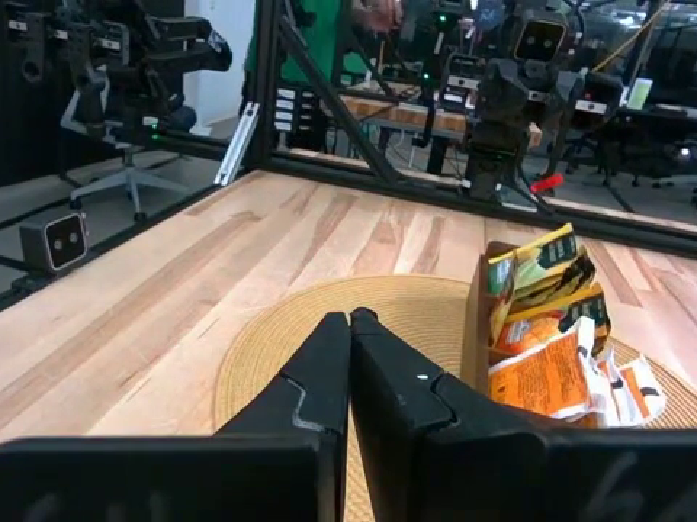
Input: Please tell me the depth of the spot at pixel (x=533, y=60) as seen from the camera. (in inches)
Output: I'd say 21.2 inches.
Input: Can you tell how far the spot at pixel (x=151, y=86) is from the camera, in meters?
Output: Around 0.703 meters.
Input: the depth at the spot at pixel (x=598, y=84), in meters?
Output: Somewhere near 0.532 meters.
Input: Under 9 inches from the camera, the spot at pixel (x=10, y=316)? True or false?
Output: false
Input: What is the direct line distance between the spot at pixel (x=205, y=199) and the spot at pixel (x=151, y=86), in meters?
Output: I'd say 0.226 meters.
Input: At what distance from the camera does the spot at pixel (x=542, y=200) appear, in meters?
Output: It's about 0.745 meters away.
